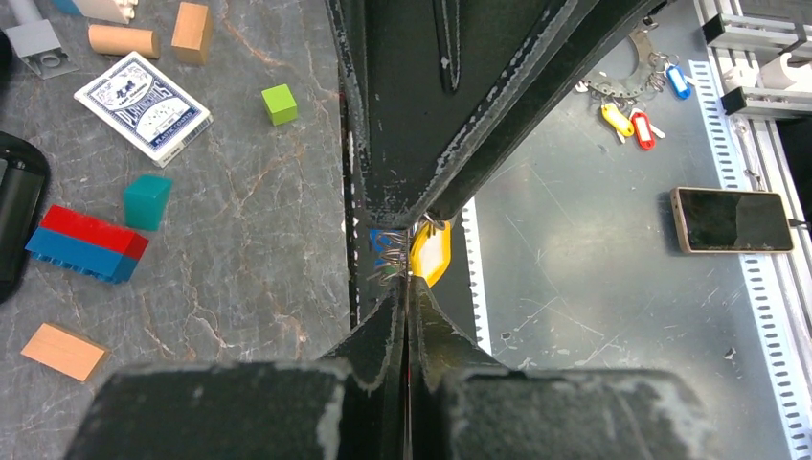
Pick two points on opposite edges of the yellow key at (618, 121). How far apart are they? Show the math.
True size ≈ 5.1 cm
Edge pixels: (603, 105), (631, 135)
Apparent size = √((631 − 603)² + (135 − 105)²) = 41 px
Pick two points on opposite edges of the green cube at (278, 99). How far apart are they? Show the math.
True size ≈ 3.3 cm
Edge pixels: (274, 86), (286, 121)
Apparent size = √((286 − 274)² + (121 − 86)²) = 37 px
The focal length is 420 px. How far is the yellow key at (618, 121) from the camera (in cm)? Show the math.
Depth = focal length × true size / apparent size = 420 × 5.1 / 41 = 52.2 cm
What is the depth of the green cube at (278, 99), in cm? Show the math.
Depth = focal length × true size / apparent size = 420 × 3.3 / 37 = 37.5 cm
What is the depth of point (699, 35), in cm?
57.5
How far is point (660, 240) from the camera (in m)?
0.476
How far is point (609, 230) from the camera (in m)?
0.463
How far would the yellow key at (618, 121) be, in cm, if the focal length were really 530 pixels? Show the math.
Depth = focal length × true size / apparent size = 530 × 5.1 / 41 = 65.9 cm
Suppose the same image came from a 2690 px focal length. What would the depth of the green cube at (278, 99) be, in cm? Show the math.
Depth = focal length × true size / apparent size = 2690 × 3.3 / 37 = 239.9 cm
